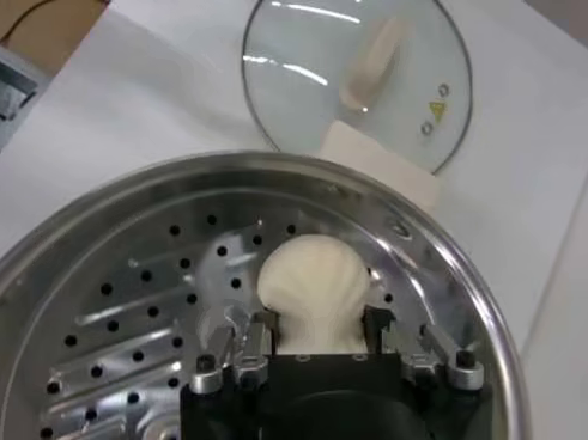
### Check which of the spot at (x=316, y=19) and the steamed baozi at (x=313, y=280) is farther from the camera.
Probably the spot at (x=316, y=19).

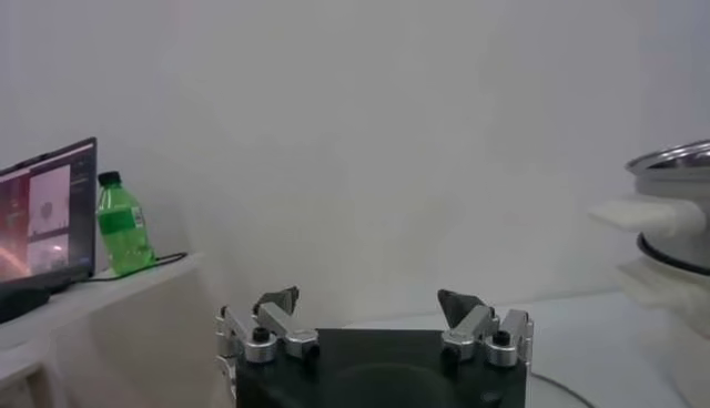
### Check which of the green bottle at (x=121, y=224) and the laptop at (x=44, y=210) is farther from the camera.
Probably the laptop.

